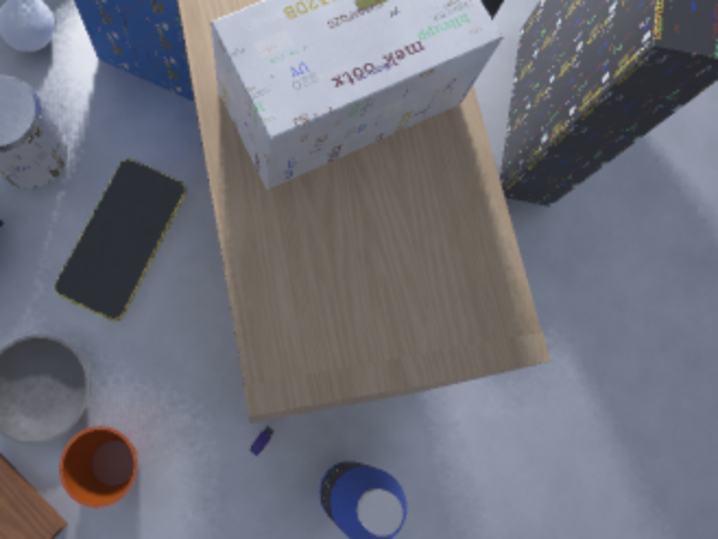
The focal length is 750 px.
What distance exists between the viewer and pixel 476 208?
430 mm

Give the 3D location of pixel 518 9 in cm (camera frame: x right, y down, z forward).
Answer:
(17.0, -28.3, 83.4)

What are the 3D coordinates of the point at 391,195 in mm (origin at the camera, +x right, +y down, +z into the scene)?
(17, -42, 425)

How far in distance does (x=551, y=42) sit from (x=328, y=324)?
1.405 feet

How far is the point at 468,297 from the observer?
16.47 inches

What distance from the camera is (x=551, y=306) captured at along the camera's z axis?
767 millimetres

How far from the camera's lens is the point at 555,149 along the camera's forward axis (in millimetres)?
655

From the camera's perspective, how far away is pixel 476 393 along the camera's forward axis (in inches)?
29.06

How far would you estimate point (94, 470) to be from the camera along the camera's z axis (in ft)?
2.192

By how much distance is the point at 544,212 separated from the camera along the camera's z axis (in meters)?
0.787

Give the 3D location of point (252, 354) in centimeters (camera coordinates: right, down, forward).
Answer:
(-5.7, 4.5, 39.5)

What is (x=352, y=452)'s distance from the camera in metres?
0.710

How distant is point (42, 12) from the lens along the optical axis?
2.328ft
